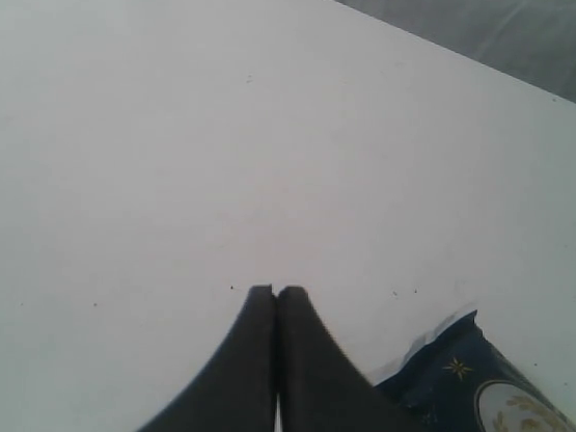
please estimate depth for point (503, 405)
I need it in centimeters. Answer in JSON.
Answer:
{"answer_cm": 25.9}
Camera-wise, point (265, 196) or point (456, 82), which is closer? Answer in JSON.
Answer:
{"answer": "point (265, 196)"}
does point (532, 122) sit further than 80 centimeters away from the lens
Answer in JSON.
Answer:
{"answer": false}
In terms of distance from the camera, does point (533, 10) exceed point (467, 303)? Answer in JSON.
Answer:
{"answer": true}
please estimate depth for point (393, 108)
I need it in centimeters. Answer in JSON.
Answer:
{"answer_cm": 53.0}
